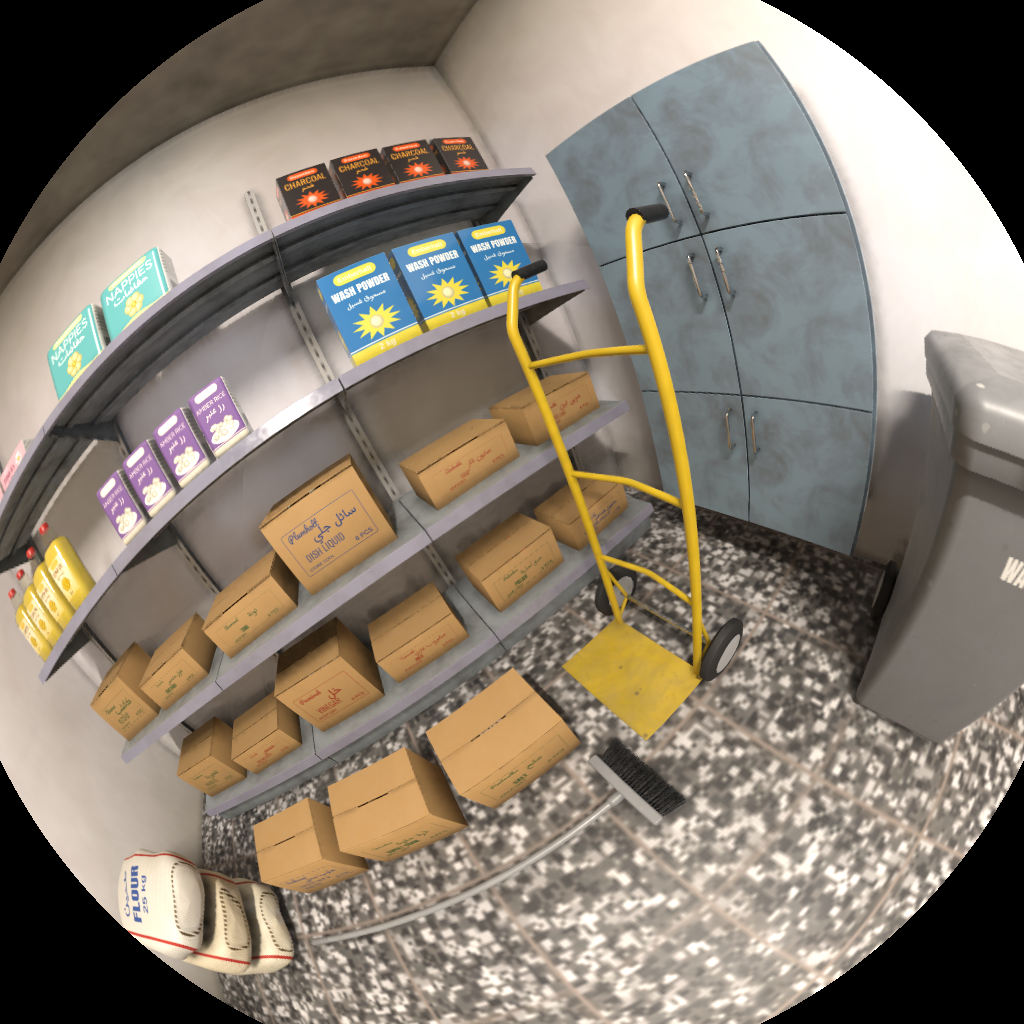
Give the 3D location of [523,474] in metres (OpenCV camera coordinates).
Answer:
(0.035, -0.116, 1.053)

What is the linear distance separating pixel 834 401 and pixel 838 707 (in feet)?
2.639

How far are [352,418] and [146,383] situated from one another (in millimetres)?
871

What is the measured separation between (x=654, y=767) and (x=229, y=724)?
191.0 centimetres

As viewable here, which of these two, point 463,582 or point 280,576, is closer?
point 280,576

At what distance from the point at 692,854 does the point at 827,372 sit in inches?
45.37

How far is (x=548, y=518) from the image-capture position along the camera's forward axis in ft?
4.662

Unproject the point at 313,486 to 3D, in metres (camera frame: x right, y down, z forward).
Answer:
(-0.551, -0.071, 0.841)

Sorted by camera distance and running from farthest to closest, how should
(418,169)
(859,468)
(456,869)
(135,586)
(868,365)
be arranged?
(135,586), (418,169), (456,869), (859,468), (868,365)

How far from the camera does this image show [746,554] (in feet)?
3.695

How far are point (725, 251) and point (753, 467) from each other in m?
0.594

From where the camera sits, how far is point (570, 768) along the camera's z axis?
2.557 feet

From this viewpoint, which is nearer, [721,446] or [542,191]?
[721,446]

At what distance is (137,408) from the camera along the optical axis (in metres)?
0.673

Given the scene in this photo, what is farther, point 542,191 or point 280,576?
point 542,191

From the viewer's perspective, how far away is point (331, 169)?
1.745ft

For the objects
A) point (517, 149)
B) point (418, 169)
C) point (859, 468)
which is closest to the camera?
point (859, 468)

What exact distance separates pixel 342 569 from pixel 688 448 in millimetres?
1141

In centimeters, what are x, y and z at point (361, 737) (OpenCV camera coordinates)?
(-57.5, 86.2, 102.6)

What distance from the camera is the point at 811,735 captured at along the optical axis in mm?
515

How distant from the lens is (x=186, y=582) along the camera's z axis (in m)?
0.918

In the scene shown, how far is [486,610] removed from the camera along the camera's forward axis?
1293 mm

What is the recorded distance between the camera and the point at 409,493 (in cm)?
128.1
